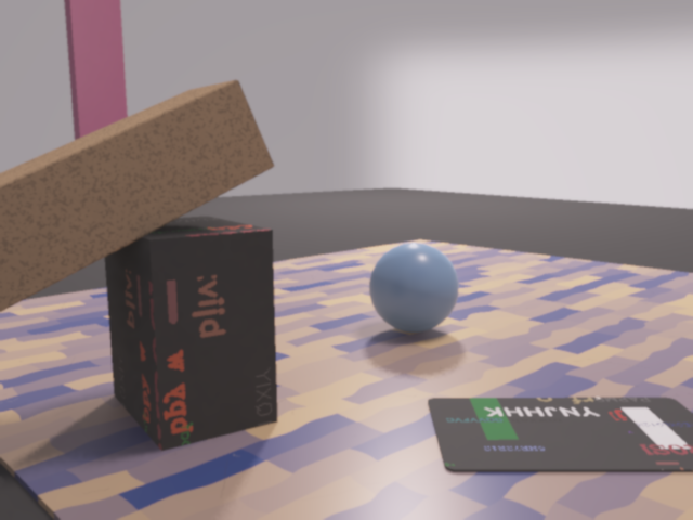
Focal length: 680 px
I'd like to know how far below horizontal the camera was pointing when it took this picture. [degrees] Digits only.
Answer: 10
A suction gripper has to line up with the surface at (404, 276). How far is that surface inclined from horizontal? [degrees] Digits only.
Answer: 65
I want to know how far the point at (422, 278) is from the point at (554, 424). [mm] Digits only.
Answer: 104
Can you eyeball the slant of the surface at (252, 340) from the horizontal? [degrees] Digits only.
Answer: 90
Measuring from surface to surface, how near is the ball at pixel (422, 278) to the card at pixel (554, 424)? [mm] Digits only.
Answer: 71
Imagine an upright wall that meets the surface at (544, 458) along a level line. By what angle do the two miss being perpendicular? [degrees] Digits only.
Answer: 0
